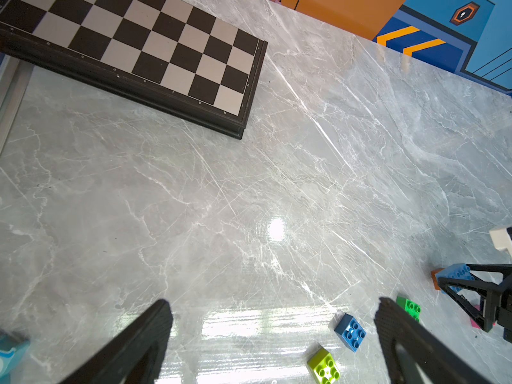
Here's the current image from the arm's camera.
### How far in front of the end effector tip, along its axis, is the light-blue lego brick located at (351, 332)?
About 12.9 centimeters.

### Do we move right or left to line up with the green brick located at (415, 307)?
Going by the photo, right.

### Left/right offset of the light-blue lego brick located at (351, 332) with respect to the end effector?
Should be 11.1 centimeters to the right.

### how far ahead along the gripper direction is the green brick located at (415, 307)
17.5 centimeters forward.

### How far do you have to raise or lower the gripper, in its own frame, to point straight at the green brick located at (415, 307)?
Move 24.0 centimeters down.

